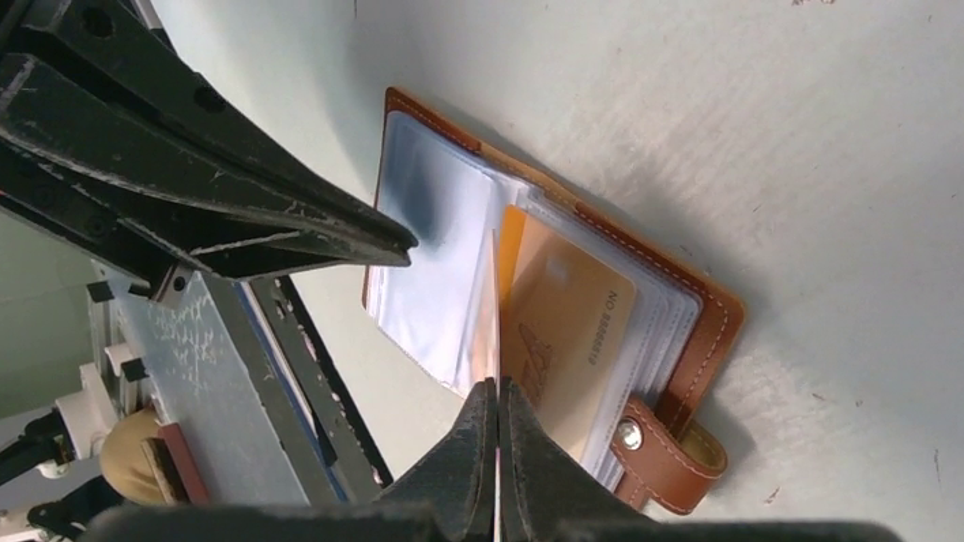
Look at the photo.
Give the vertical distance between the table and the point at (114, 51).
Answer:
3.6 inches.
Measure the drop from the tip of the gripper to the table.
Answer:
1.9 inches.
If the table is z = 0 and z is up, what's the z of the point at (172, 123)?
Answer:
3.2 inches.
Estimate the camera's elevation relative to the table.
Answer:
5.5 inches.
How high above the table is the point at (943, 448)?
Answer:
0.0 inches.
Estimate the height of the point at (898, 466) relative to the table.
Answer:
0.0 inches.
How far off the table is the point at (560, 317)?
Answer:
0.6 inches.
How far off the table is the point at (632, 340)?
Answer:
0.6 inches.
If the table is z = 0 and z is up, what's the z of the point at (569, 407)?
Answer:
0.7 inches.
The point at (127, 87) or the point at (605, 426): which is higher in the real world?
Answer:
The point at (127, 87).
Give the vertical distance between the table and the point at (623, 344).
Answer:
0.6 inches.
